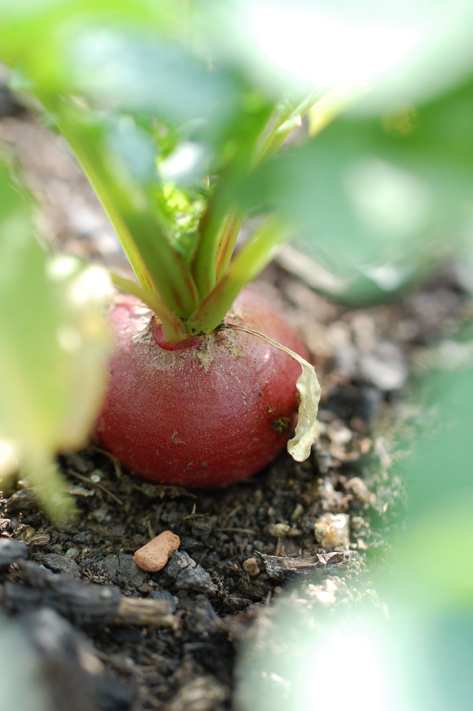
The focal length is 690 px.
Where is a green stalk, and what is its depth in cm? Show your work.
Pixel: (127, 211)
Endpoints: (37, 92), (189, 311)
Apparent size = √((189 − 37)² + (311 − 92)²) = 267 px
Actual size ≈ 3.5 cm
Distance from the camera = focal length × actual size / apparent size = 690 × 3.5 / 267 = 9.0 cm
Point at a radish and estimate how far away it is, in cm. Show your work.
Pixel: (199, 397)
Endpoints: (97, 424), (299, 370)
Apparent size = √((299 − 97)² + (424 − 370)²) = 209 px
Actual size ≈ 3.3 cm
Distance from the camera = focal length × actual size / apparent size = 690 × 3.3 / 209 = 10.9 cm
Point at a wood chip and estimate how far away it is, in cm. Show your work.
Pixel: (303, 564)
Endpoints: (265, 567), (353, 559)
Apparent size = √((353 − 265)² + (567 − 559)²) = 88 px
Actual size ≈ 1.3 cm
Distance from the camera = focal length × actual size / apparent size = 690 × 1.3 / 88 = 10.2 cm
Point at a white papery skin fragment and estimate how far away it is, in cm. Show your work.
Pixel: (305, 399)
Endpoints: (260, 331), (309, 454)
Apparent size = √((309 − 260)² + (454 − 331)²) = 132 px
Actual size ≈ 2.0 cm
Distance from the camera = focal length × actual size / apparent size = 690 × 2.0 / 132 = 10.5 cm
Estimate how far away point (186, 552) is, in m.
0.11
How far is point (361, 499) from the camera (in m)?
0.12
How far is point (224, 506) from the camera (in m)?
0.12
